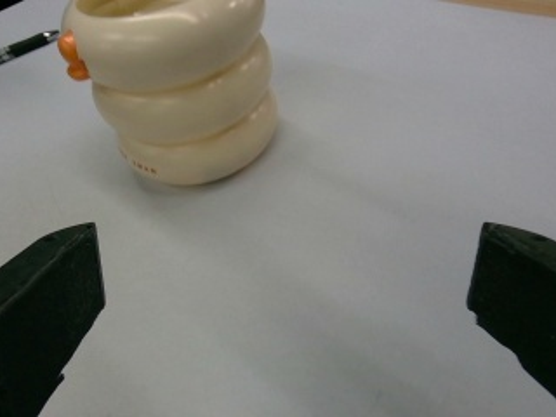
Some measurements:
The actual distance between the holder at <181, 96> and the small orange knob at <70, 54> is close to 5.2 cm.
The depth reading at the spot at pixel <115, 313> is 17.4 cm.
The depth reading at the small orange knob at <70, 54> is 16.1 cm.
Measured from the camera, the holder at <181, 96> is 17.5 cm away.
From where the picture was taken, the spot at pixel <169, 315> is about 17.2 cm away.
